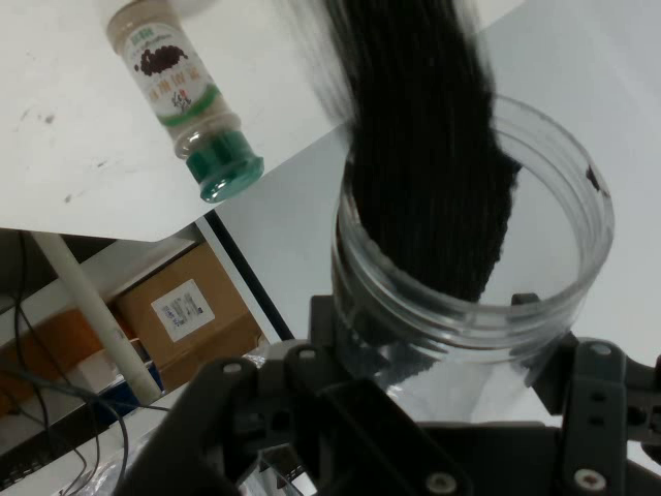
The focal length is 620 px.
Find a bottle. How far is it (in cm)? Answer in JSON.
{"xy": [146, 33], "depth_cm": 31.6}
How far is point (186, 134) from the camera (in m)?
0.313
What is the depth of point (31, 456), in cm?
119.2
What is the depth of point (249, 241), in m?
0.966
